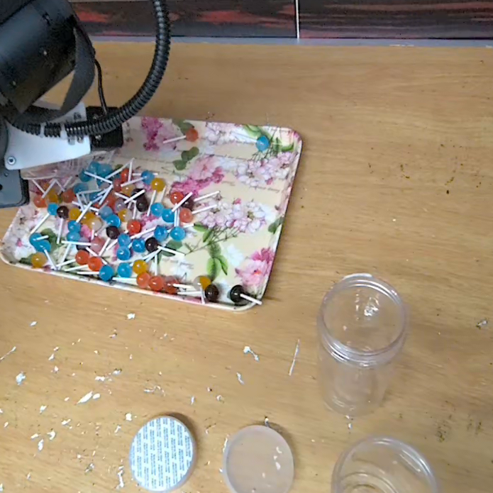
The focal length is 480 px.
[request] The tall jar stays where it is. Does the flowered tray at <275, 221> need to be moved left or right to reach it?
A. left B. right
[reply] B
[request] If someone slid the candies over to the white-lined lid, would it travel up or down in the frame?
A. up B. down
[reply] B
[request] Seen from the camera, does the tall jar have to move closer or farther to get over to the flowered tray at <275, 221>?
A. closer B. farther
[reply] B
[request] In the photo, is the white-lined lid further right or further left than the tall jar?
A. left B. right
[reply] A
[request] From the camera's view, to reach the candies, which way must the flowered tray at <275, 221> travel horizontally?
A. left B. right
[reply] A
